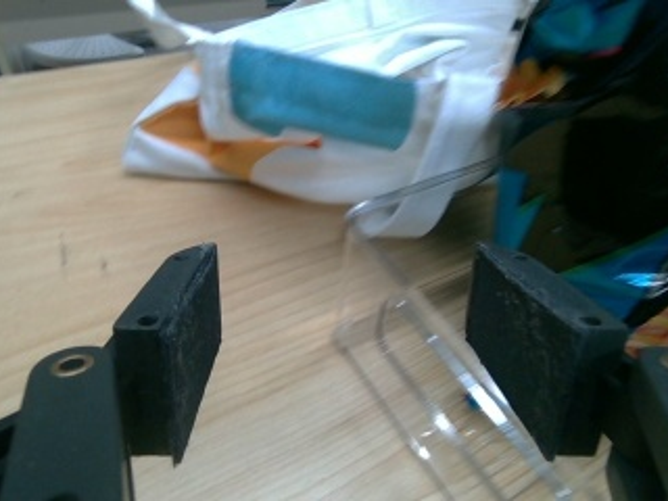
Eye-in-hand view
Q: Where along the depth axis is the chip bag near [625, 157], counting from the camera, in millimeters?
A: 174 mm
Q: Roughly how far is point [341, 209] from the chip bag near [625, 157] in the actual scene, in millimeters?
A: 167 mm
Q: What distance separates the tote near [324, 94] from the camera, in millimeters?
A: 209 mm
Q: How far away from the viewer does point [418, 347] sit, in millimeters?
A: 230 mm
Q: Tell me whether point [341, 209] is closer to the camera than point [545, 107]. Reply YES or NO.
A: NO
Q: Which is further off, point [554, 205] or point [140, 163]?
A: point [140, 163]
